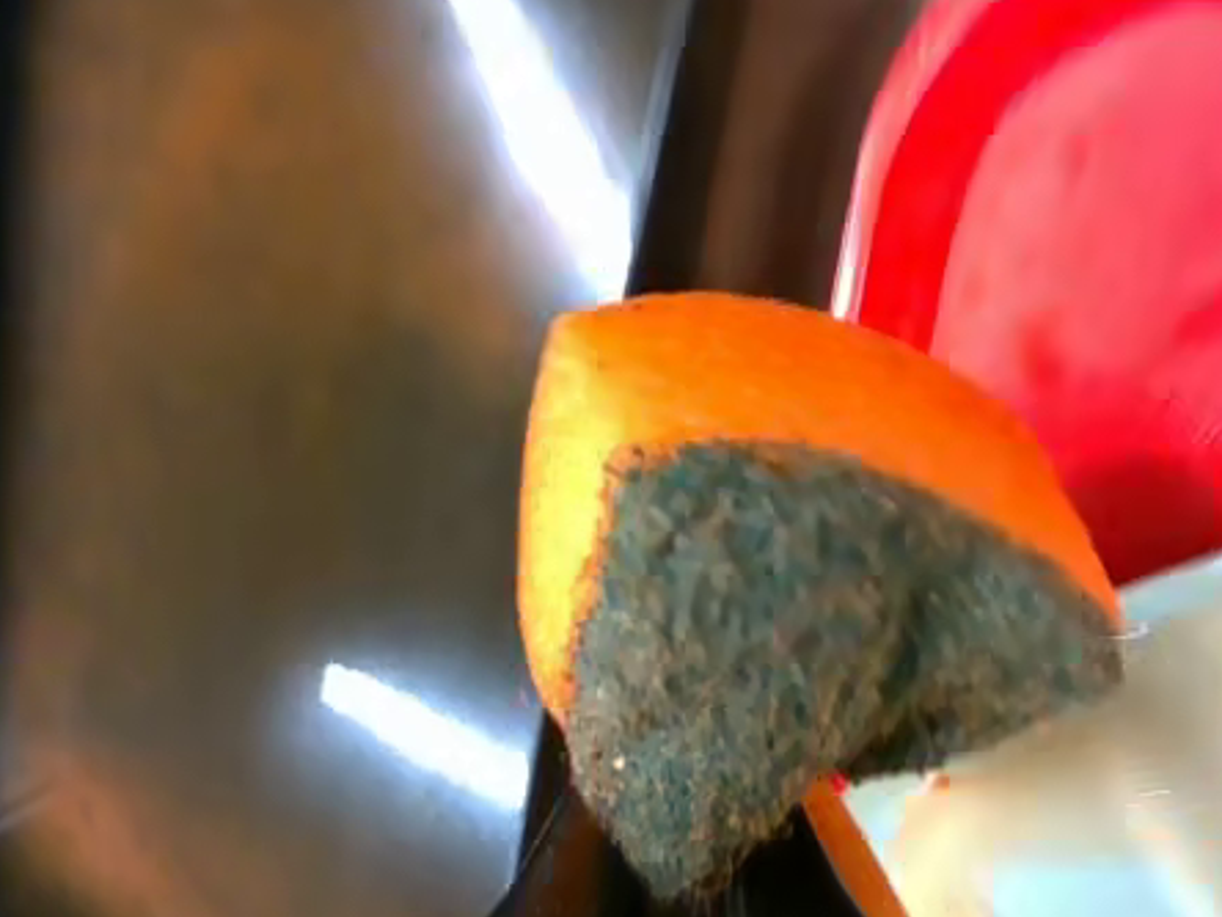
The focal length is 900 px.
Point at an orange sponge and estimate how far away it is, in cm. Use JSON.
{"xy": [766, 579], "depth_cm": 6.4}
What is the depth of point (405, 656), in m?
0.18
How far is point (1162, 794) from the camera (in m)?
0.13
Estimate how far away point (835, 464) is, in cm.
6.7
